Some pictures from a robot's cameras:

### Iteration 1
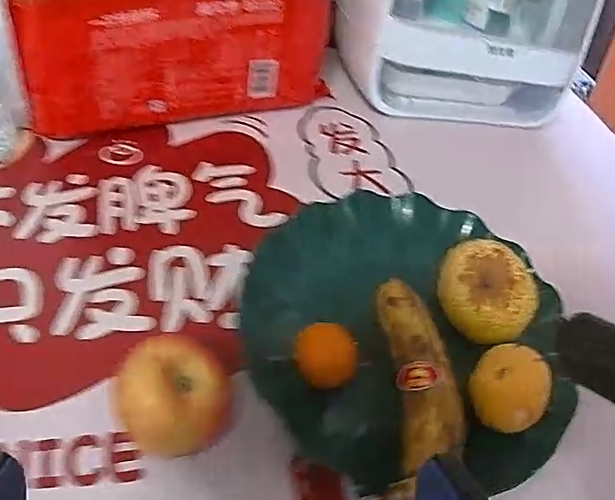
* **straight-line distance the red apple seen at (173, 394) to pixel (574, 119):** 62.2 centimetres
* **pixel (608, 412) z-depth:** 35.5 centimetres
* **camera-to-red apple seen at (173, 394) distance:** 25.9 centimetres

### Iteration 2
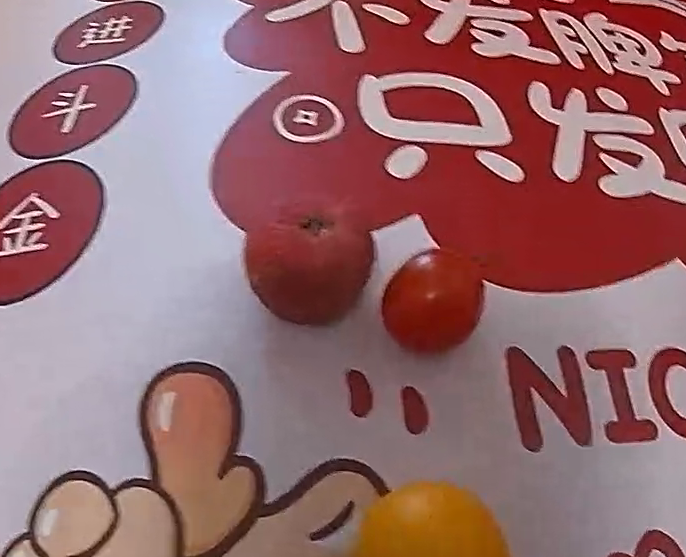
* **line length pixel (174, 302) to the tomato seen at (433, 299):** 7.4 centimetres
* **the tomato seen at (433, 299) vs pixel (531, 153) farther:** pixel (531, 153)
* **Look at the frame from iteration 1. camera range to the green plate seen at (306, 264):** 38.0 centimetres
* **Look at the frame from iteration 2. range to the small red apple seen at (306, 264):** 15.2 centimetres
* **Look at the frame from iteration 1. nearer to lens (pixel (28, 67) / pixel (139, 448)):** pixel (139, 448)
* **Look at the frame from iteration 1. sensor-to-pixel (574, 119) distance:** 64.3 centimetres
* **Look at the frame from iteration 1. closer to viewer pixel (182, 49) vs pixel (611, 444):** pixel (611, 444)
